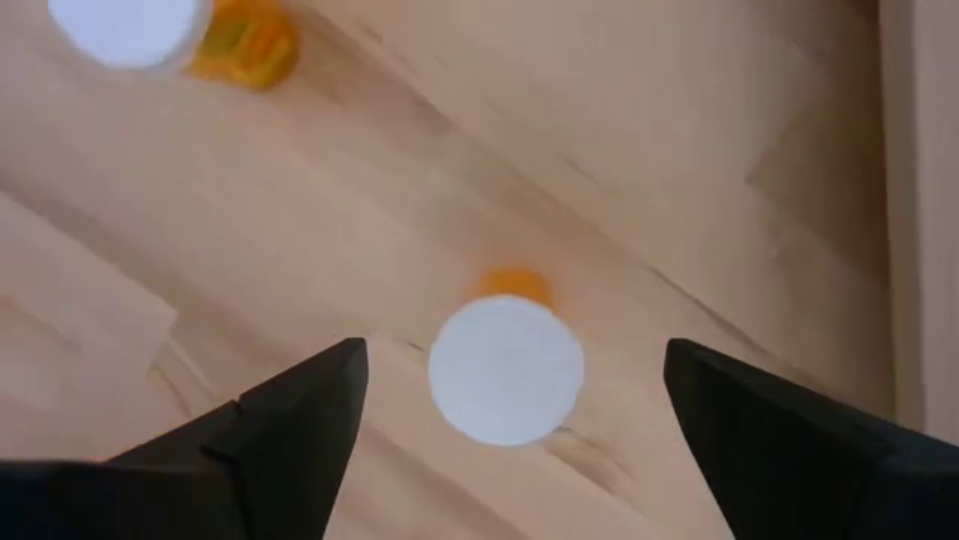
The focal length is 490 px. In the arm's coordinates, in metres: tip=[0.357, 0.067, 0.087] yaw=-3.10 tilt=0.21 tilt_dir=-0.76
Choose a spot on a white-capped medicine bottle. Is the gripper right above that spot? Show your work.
White-capped medicine bottle: pixel (507, 368)
Spot straight below the gripper: (526, 319)
Offset right in the picture ~ -0.005 m
Offset up in the picture ~ -0.015 m
Picture right, in the arm's axes = (cos(yaw), sin(yaw)) = (cos(-3.10), sin(-3.10)) = (-0.999, -0.042)
Picture up, in the arm's axes = (-sin(yaw), cos(yaw)) = (0.042, -0.999)
Move = offset right * picture right + offset up * picture up = -0.005 * (-0.999, -0.042) + (-0.015) * (0.042, -0.999) = (0.004, 0.015) m
Target = tip + move = (0.357, 0.067) + (0.004, 0.015) = (0.361, 0.082) m
Length of the move = sqrt(0.004**2 + 0.015**2) = 0.016 m
Lined up (within 0.02 m)? 0.016 < 0.02, so yes
